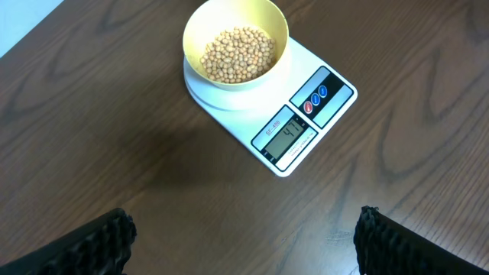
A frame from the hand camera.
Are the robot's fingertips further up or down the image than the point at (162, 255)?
Up.
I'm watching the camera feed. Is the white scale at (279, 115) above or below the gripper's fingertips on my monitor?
Above.
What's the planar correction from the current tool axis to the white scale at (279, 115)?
4.2 centimetres right and 4.1 centimetres down.
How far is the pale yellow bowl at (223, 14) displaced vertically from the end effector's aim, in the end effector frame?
7.4 centimetres up.
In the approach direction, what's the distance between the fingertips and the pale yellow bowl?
27.4 centimetres.
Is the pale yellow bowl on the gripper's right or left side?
Left.
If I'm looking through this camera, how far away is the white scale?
31.3 centimetres.
